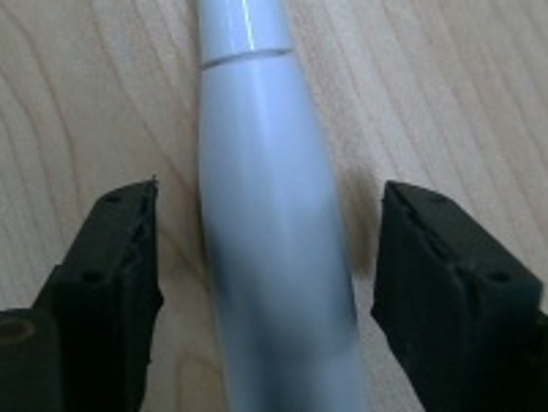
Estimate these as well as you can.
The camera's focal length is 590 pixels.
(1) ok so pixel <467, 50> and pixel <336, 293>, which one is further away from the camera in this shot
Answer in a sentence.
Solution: Pixel <467, 50> is further away.
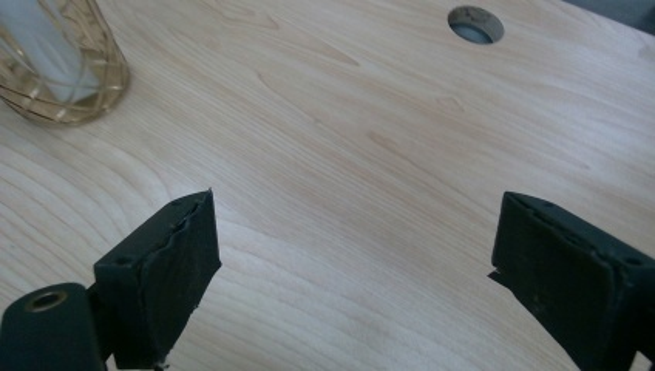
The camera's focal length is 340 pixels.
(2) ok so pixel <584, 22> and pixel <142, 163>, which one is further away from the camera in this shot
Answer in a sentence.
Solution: Pixel <584, 22> is further away.
